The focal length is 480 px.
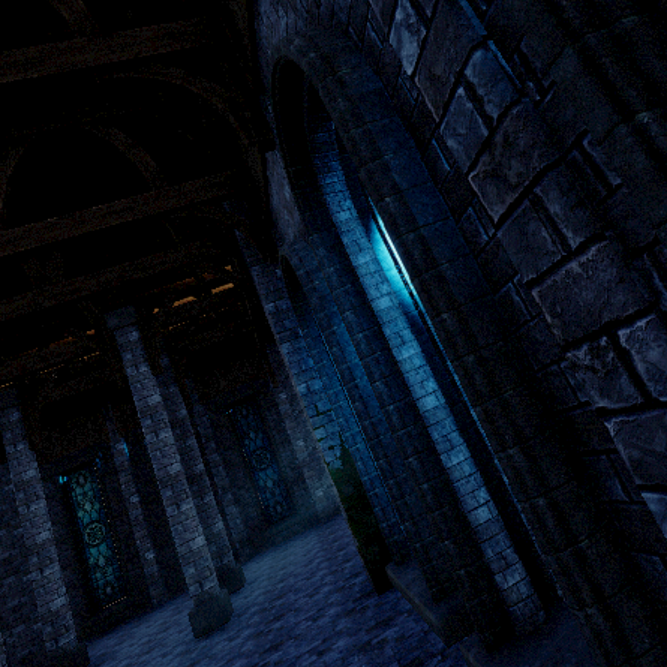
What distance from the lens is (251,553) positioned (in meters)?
18.2

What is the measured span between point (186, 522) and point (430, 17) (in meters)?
11.3

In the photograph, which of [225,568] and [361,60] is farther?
[225,568]

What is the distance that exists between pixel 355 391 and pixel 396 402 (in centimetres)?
130

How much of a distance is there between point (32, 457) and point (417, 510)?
13.2 meters

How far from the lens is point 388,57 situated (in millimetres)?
2103

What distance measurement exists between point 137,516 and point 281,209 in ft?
50.8

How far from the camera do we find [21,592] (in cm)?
1761

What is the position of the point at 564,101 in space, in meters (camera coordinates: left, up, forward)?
(-0.66, 0.66, 1.25)

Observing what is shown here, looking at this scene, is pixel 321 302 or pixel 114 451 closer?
pixel 321 302

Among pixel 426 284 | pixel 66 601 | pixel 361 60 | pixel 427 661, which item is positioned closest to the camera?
pixel 426 284

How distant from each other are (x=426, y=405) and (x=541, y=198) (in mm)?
2342

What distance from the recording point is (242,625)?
32.4 feet

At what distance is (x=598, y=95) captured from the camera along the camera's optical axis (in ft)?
2.75

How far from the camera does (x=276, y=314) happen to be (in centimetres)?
864

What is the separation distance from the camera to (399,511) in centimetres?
470

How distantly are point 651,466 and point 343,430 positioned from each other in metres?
5.29

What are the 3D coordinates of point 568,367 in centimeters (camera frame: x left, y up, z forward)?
(-87, -12, 172)

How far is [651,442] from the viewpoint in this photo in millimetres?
1372

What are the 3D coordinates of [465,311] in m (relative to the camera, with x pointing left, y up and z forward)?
(-0.57, 0.10, 2.01)

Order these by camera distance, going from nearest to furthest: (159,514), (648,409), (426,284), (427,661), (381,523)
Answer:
(648,409) → (426,284) → (427,661) → (381,523) → (159,514)

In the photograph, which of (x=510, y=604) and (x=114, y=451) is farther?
(x=114, y=451)

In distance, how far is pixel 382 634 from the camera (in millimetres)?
6206
